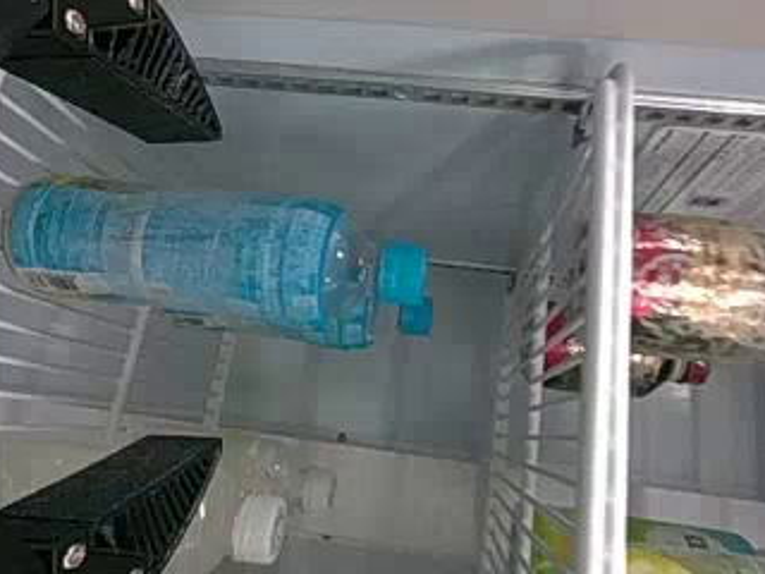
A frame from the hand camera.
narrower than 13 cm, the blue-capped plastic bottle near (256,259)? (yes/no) yes
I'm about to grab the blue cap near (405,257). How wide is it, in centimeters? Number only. 2.2
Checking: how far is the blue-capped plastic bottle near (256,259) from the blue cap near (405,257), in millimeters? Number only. 69
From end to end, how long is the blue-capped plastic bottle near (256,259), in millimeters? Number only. 200
